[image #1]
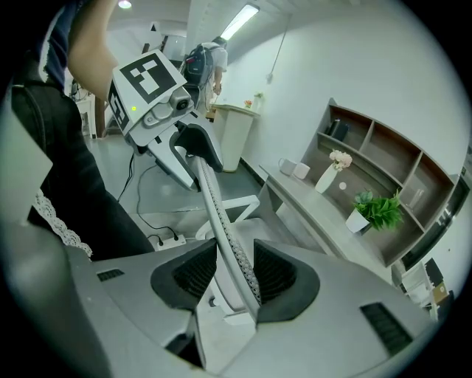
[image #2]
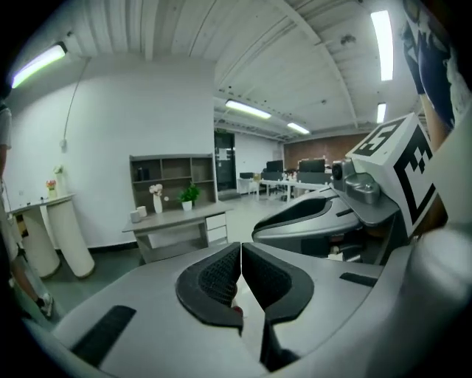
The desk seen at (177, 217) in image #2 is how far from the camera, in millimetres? 898 mm
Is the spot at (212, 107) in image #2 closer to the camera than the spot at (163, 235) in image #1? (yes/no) no
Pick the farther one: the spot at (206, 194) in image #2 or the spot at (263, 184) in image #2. the spot at (263, 184) in image #2
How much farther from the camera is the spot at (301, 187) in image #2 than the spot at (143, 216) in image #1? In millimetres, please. 1767 mm
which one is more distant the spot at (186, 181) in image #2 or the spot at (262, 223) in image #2 the spot at (186, 181) in image #2
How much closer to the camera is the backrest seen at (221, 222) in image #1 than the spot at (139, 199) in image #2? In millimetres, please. 854 mm
